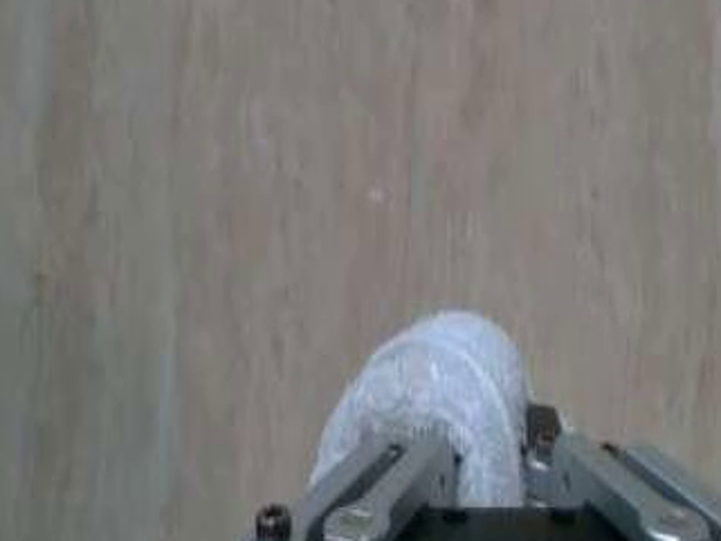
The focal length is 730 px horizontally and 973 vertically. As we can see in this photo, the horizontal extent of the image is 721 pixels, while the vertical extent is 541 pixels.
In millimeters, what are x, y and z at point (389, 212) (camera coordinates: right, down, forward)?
(13, -18, 292)

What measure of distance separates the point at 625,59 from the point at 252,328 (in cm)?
17.0

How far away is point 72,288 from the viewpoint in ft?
1.03

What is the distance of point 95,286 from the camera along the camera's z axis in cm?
31.2

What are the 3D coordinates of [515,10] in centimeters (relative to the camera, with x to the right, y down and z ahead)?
(6.2, -7.8, 27.8)

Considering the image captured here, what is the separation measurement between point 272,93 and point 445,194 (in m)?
0.08

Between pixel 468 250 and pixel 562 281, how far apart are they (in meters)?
0.04

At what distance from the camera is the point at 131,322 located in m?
0.31

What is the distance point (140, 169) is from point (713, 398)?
0.785 feet

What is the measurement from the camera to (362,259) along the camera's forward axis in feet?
0.97

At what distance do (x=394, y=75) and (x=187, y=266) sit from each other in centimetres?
10.2

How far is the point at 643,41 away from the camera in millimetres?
271

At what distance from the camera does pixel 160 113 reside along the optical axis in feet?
1.00

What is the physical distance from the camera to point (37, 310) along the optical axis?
0.32 meters

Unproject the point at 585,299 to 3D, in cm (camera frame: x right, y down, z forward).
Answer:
(8.9, 0.9, 28.0)

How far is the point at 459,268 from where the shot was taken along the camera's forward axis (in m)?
0.29

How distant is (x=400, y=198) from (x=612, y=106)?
88 millimetres

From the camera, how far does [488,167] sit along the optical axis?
0.932 feet
